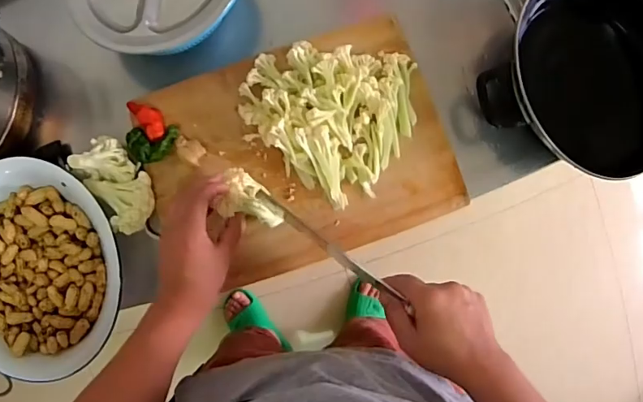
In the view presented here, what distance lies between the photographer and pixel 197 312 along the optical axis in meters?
0.461

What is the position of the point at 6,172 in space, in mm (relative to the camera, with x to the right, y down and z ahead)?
(-388, -24, 531)

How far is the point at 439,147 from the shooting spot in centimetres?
58.3

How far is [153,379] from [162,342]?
1.44 inches

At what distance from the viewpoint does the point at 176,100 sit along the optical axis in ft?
1.904

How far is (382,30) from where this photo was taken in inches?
23.56

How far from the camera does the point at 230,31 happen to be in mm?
664

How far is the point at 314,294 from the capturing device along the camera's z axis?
4.259 feet

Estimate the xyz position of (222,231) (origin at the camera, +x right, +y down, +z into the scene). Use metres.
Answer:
(-0.102, 0.032, 0.511)

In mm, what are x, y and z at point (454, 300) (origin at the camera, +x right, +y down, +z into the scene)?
(119, 91, 431)

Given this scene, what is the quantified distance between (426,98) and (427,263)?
2.746ft

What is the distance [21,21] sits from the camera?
65.0 centimetres

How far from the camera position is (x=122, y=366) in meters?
0.410

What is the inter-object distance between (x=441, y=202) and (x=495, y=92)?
0.472 ft

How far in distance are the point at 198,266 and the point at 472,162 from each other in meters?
0.389

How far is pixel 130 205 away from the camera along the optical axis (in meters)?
0.531
